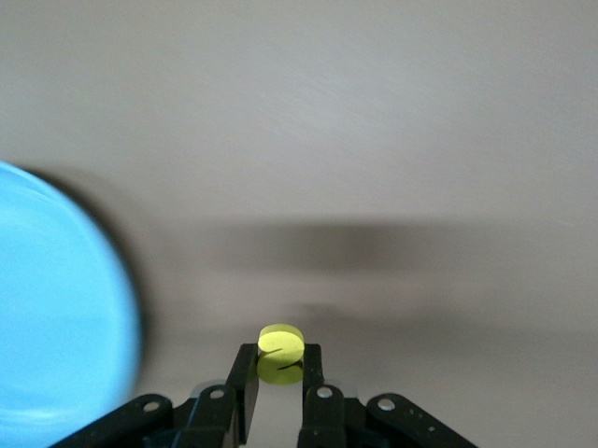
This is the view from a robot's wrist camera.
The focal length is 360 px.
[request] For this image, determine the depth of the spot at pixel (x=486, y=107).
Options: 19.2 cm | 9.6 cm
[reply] 19.2 cm
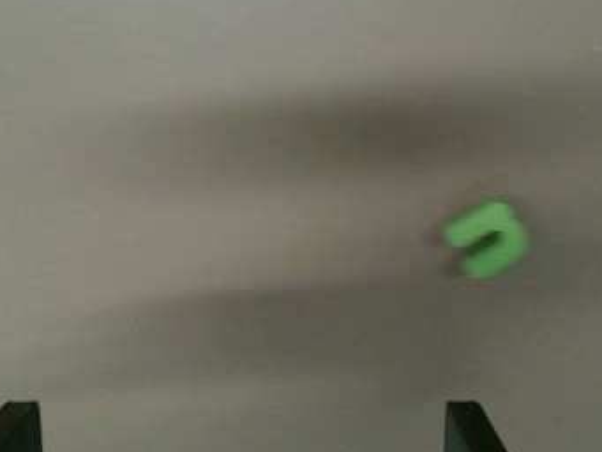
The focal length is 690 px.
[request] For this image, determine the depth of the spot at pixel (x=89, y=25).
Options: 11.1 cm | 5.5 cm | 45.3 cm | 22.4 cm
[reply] 22.4 cm
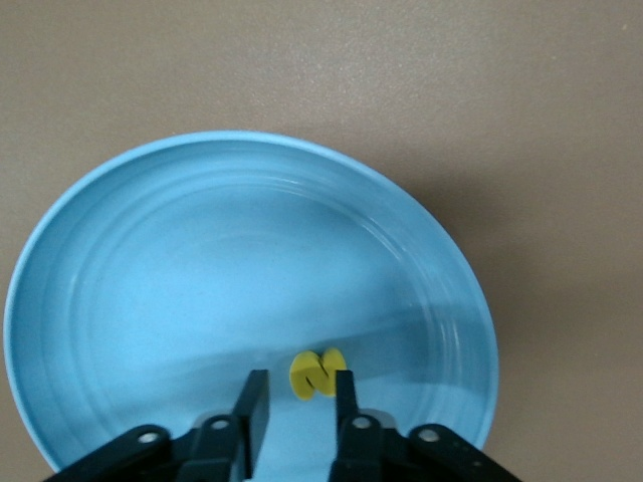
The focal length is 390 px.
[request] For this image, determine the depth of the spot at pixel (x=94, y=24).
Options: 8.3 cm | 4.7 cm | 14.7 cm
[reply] 14.7 cm
